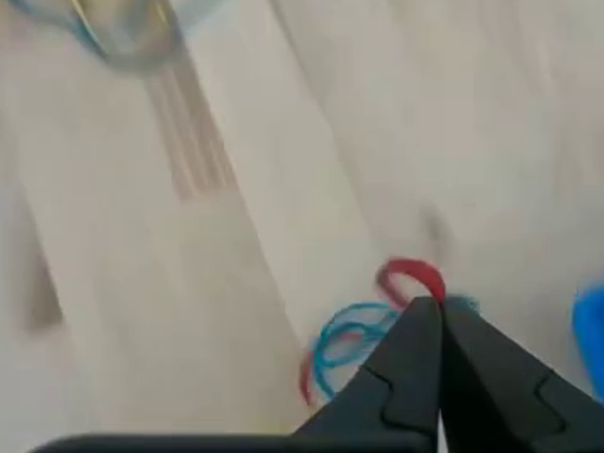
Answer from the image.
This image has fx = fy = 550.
the surface at x=577, y=219 camera distance (mm):
219
the surface at x=75, y=404 camera distance (mm):
255
the surface at x=553, y=104 vs the surface at x=180, y=44 nearer camera:
surface at x=553, y=104
the surface at x=4, y=21 depth (mm):
293
distance from camera to the surface at x=250, y=41 (mm):
264
